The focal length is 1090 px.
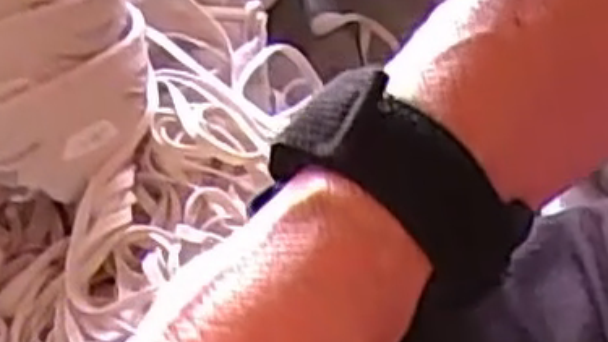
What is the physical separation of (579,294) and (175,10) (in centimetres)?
46.6

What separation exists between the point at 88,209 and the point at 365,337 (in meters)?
0.436

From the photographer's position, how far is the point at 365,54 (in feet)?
2.931

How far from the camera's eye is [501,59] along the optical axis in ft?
0.767

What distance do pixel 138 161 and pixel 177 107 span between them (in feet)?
0.138

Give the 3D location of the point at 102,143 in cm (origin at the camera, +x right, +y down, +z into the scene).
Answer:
(-12.0, -1.6, 64.8)

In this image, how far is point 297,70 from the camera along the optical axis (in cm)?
79.5

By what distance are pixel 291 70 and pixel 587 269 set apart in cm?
49.2

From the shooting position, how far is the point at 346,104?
229 mm

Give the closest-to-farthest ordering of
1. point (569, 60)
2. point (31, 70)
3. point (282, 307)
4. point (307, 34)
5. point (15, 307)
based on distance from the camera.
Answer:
point (282, 307)
point (569, 60)
point (31, 70)
point (15, 307)
point (307, 34)

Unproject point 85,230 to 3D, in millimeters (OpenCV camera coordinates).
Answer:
(-129, 35, 639)

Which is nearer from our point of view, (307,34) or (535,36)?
(535,36)

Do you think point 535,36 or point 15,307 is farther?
point 15,307

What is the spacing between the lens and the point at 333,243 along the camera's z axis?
21.9 cm

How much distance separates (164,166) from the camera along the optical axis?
67.4cm

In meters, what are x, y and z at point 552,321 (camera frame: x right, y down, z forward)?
(0.069, 0.042, 0.309)

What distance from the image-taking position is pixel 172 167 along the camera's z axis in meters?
0.672

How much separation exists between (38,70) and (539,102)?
1.411 feet

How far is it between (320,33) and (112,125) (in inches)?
10.03

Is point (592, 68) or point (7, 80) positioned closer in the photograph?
point (592, 68)

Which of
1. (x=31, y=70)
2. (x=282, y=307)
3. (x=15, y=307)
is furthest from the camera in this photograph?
(x=15, y=307)

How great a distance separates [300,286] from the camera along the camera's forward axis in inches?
8.57

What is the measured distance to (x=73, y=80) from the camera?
24.34 inches
